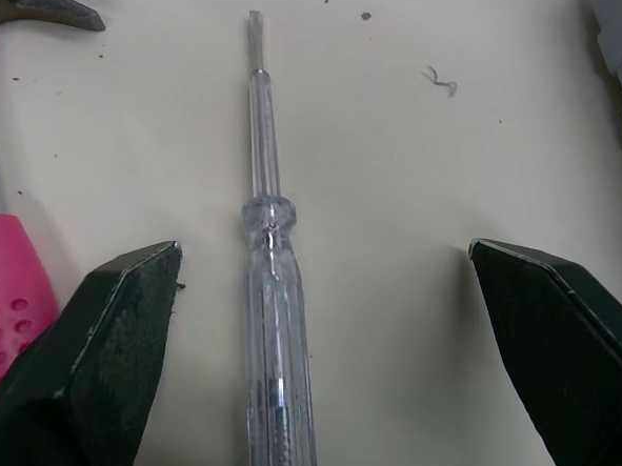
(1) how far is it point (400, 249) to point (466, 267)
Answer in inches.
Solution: approx 0.7 in
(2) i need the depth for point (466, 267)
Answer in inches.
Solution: The camera is 4.1 in from point (466, 267).
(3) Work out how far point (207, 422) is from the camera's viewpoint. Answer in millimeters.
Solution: It's 88 mm away.
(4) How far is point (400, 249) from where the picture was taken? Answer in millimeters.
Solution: The camera is 104 mm from point (400, 249).
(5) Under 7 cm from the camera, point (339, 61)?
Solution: Nope.
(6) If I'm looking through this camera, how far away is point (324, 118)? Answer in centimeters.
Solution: It's about 11.6 cm away.
